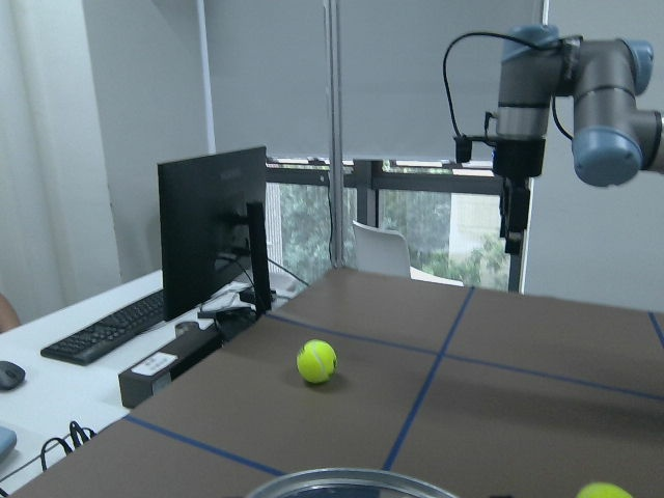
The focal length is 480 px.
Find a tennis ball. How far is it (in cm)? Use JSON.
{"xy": [316, 357], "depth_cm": 77.1}
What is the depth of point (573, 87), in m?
0.630
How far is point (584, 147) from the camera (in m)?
0.565
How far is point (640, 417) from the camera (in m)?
0.691
